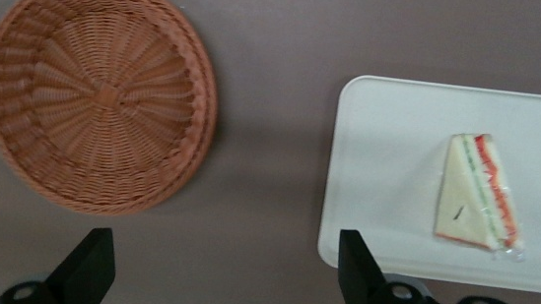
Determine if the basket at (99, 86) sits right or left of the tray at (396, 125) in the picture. left
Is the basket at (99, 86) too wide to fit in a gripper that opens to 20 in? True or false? false
